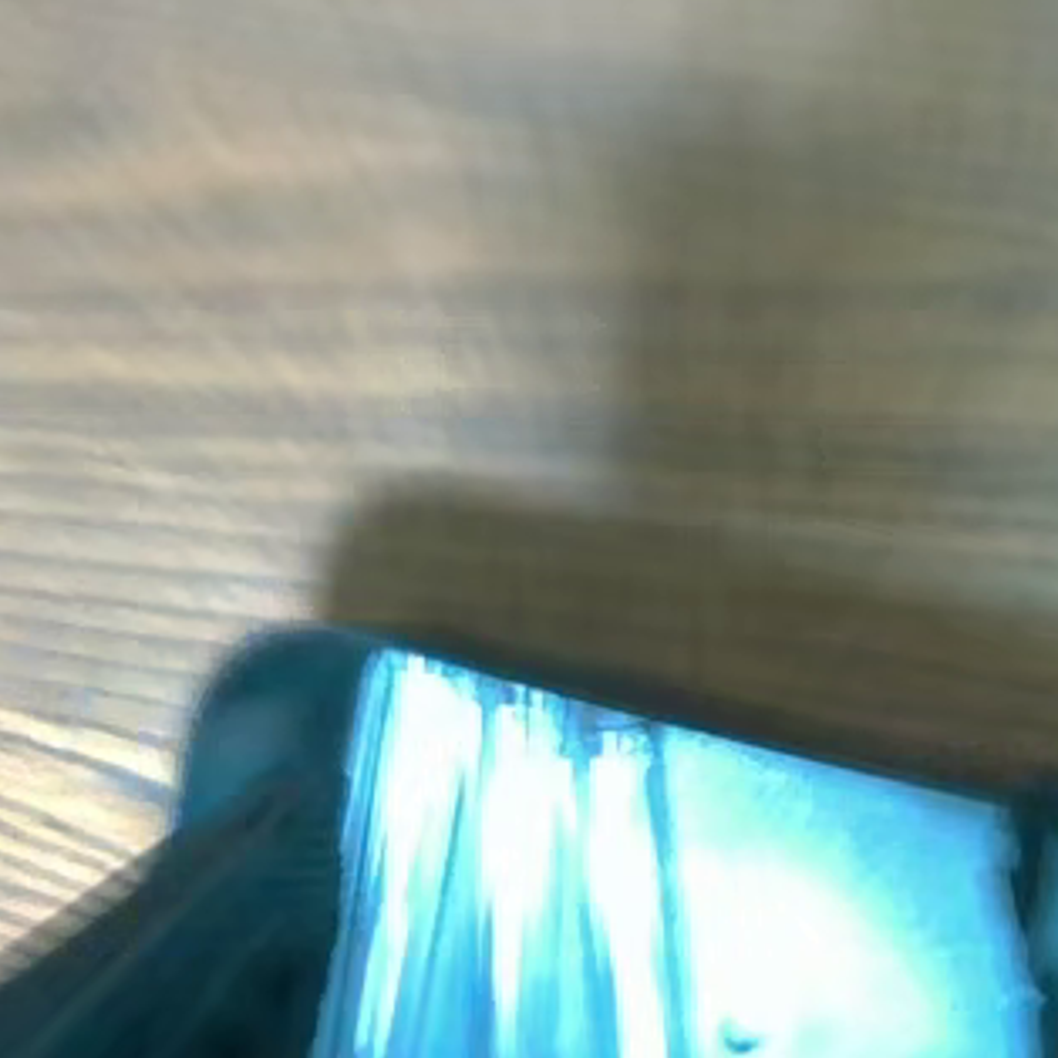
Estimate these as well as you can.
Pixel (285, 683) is 0 mm above the table.
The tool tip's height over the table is 98 mm.
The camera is 193 mm above the table.
